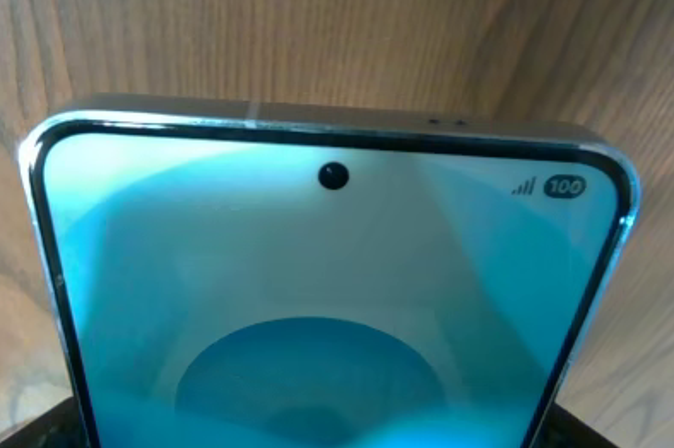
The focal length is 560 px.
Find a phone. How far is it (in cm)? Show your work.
Position in the image: (329, 267)
Edge pixels: (59, 319), (587, 319)
Apparent size = 587 − 59 = 528 px
Physical size ≈ 7.3 cm
Distance = focal length × physical size ÷ apparent size = 560 × 7.3 ÷ 528 = 7.7 cm
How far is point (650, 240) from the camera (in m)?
0.32
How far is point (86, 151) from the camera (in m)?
0.07
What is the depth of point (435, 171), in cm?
6.6
